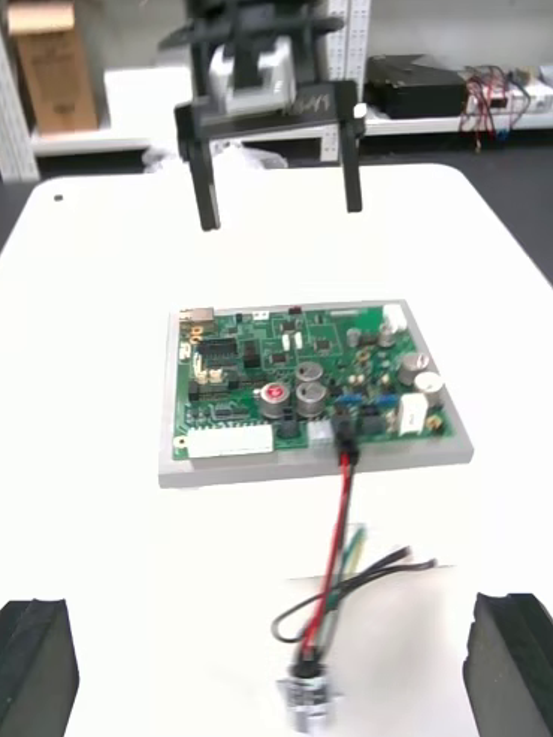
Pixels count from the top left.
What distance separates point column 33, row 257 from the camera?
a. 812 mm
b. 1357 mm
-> a
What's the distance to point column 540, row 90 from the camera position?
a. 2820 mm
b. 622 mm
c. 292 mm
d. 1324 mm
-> a
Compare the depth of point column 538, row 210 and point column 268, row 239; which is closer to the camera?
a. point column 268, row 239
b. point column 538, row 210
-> a
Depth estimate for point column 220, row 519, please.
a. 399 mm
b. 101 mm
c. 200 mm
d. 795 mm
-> a
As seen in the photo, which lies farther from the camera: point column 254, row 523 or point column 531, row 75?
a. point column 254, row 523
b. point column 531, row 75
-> b
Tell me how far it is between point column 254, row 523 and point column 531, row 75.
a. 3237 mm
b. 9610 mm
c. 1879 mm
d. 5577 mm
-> a
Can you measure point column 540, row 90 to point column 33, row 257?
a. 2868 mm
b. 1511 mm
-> a
